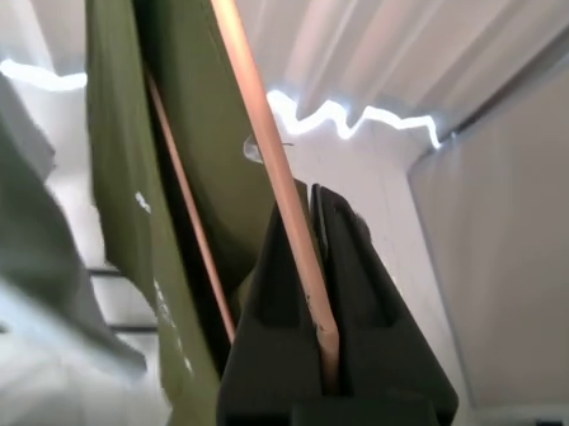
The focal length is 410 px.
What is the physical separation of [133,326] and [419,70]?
1.206 meters

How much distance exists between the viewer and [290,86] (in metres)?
1.450

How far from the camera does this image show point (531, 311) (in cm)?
108.3

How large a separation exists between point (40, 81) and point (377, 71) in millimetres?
1079

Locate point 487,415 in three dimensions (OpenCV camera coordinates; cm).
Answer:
(58.7, 58.8, 119.6)

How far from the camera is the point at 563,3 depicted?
3.785 ft

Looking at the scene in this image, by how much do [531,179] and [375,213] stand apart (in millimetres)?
500

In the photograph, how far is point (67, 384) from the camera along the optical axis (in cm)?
96.4

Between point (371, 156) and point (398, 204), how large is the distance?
0.213m

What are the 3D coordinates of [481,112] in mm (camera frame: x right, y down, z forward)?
(676, -347, 1413)

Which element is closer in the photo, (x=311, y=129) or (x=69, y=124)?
(x=69, y=124)

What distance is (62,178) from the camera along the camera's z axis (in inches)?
45.44

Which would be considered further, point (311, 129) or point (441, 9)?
point (311, 129)

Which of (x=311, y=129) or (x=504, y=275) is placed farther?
(x=311, y=129)

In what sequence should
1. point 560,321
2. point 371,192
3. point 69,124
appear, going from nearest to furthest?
1. point 560,321
2. point 69,124
3. point 371,192

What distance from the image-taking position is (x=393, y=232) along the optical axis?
4.744 ft

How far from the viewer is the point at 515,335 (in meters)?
1.126

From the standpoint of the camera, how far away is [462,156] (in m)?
1.338

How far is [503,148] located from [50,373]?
134.6 cm

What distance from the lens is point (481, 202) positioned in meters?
1.251

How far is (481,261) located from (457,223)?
149mm

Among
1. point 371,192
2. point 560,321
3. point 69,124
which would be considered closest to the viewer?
point 560,321

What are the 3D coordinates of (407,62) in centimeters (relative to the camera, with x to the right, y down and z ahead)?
(40.7, -50.2, 136.7)
